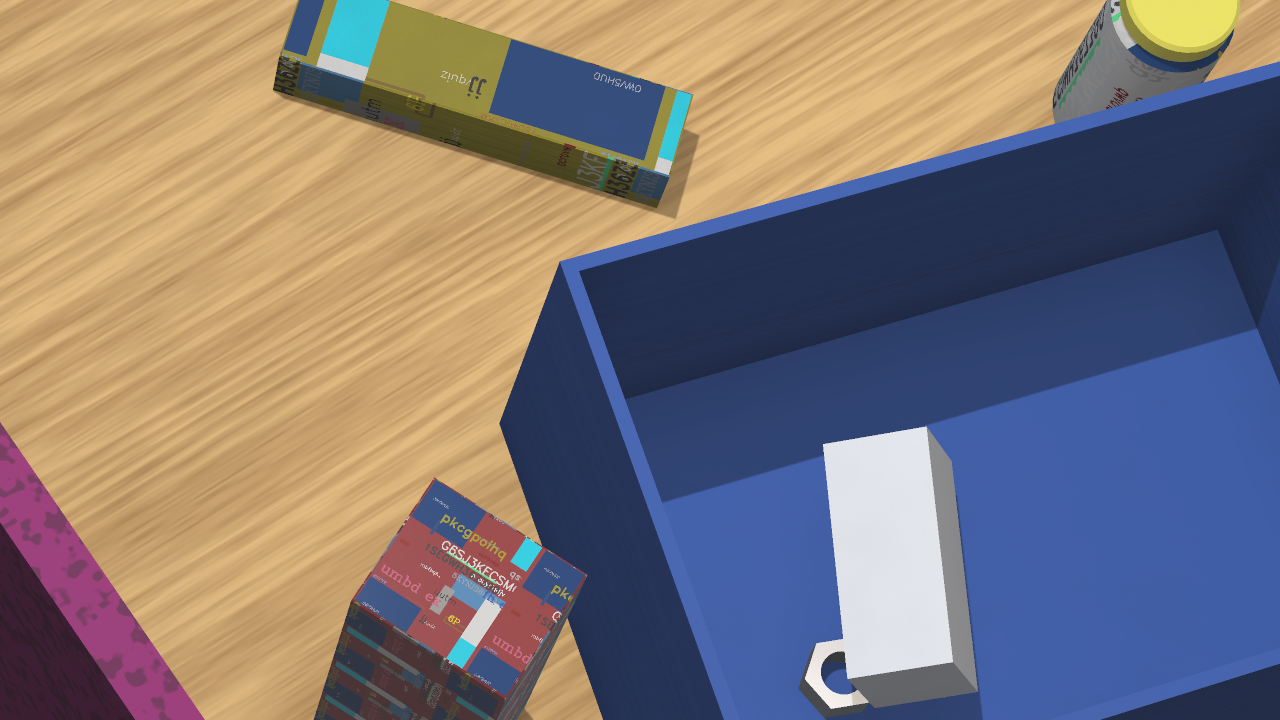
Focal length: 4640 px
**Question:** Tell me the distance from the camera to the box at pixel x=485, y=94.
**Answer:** 2.21 metres.

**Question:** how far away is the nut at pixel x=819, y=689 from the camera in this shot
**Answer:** 2.16 metres.

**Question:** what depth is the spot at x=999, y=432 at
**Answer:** 2.23 metres.

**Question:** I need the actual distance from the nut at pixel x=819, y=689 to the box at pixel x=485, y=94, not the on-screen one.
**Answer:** 0.32 metres.

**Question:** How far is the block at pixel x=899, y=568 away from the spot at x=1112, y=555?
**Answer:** 0.15 metres.

